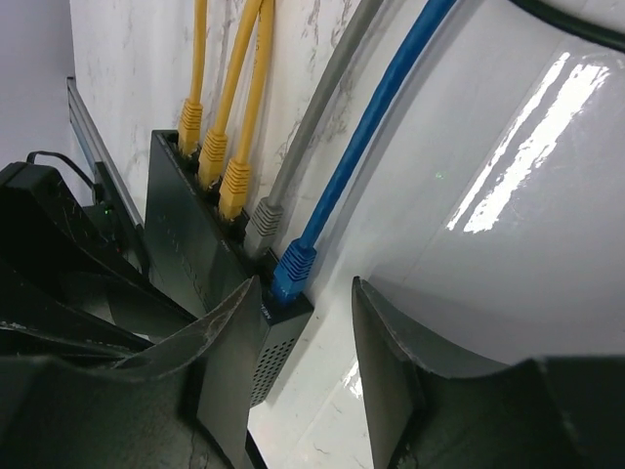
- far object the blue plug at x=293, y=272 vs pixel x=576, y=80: The blue plug at x=293, y=272
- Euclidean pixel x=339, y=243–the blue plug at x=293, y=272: 0.023 m
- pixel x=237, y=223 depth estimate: 0.206 m
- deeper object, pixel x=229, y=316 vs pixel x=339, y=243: Pixel x=339, y=243
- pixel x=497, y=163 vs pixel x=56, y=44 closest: Pixel x=497, y=163
